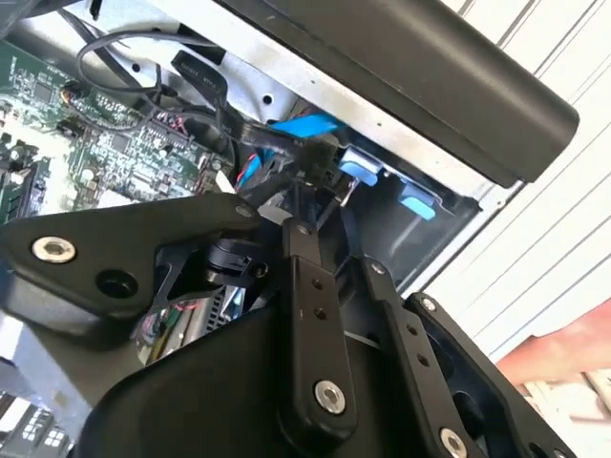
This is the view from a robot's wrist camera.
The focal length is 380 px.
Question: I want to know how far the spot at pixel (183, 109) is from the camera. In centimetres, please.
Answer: Roughly 27.3 cm

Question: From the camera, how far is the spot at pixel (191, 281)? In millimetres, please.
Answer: Roughly 104 mm

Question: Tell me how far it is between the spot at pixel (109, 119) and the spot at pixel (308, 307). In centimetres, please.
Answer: Roughly 26.7 cm

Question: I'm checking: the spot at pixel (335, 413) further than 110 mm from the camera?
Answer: No

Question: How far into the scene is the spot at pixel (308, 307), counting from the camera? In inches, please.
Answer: Roughly 3.3 in

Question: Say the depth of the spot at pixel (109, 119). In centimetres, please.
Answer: Roughly 28.3 cm

